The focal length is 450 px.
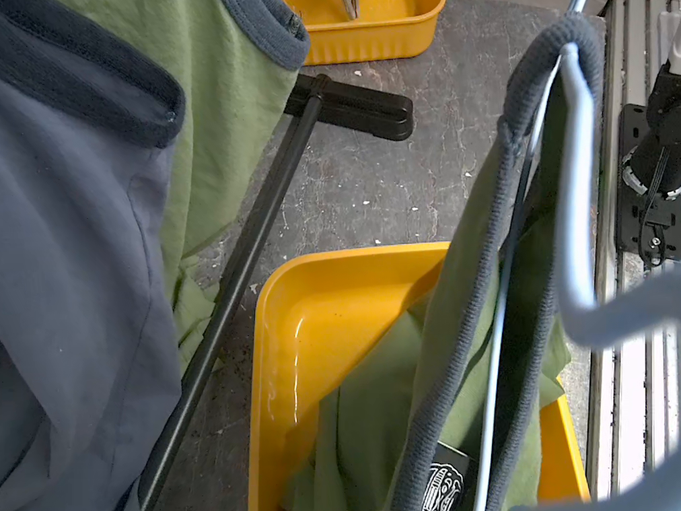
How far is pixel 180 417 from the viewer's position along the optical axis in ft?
1.302

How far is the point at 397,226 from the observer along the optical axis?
51.0 centimetres

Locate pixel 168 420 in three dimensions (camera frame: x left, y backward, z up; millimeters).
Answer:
(148, -396, -136)

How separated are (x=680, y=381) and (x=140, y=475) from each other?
49.9 centimetres

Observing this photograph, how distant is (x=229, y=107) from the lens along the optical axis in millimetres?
277

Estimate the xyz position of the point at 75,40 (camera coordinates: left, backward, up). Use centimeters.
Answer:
(10.2, -18.8, 7.7)

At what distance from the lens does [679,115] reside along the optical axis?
41.5 centimetres

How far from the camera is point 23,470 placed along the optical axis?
0.291m

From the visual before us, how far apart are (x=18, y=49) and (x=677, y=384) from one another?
52.5 centimetres

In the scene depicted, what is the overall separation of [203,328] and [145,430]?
0.315 feet

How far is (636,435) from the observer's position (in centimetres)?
39.0

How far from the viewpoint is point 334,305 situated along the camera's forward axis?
1.501ft

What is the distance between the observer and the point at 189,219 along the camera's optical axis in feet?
1.135

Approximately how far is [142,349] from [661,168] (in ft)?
1.691

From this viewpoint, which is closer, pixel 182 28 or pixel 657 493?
pixel 657 493

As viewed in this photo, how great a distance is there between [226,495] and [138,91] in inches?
12.69

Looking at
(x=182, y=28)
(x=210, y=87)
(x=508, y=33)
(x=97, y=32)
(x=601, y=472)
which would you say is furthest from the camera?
(x=508, y=33)

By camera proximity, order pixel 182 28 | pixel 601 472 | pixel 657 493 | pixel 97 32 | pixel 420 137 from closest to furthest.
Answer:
1. pixel 657 493
2. pixel 97 32
3. pixel 182 28
4. pixel 601 472
5. pixel 420 137

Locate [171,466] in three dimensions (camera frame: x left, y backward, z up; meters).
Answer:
(0.145, -0.389, -0.171)

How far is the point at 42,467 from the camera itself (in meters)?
0.283

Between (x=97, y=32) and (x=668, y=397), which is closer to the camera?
(x=97, y=32)

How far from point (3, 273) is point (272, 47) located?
16.6cm

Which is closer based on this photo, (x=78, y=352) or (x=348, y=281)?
(x=78, y=352)
